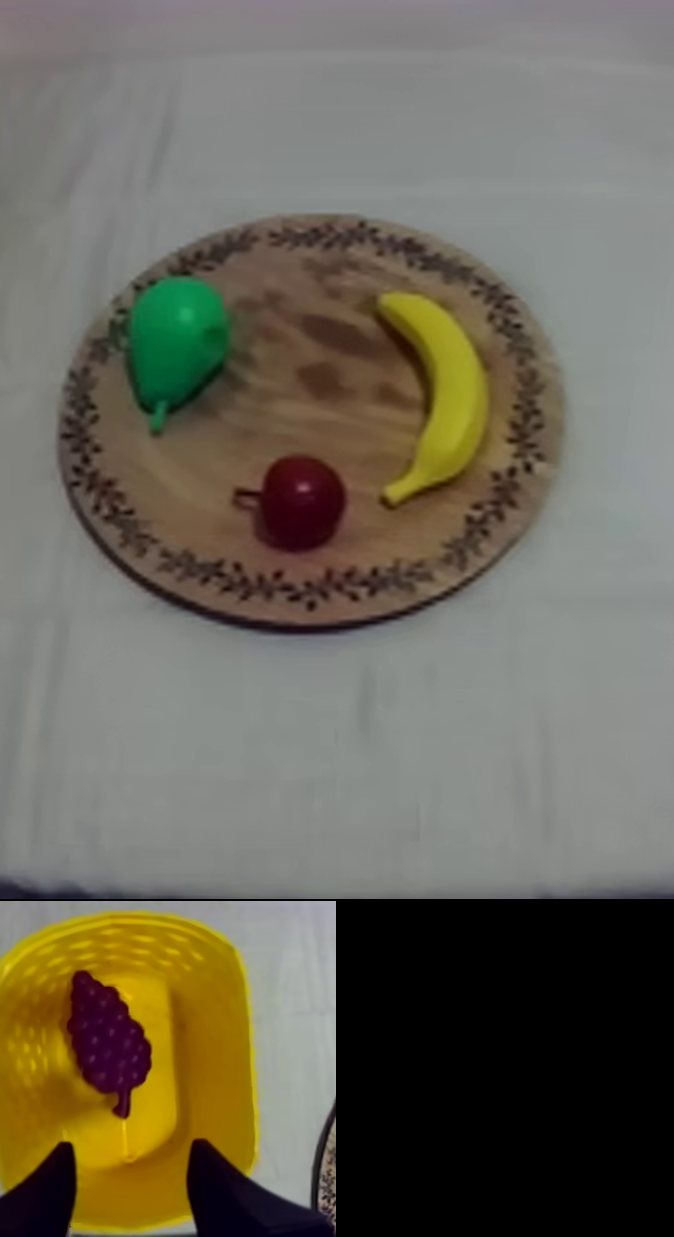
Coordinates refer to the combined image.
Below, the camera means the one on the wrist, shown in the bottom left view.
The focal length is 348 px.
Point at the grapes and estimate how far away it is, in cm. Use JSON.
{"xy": [109, 1044], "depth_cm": 29.2}
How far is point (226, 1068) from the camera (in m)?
0.268
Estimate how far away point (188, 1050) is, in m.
0.337
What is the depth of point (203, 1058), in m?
0.311
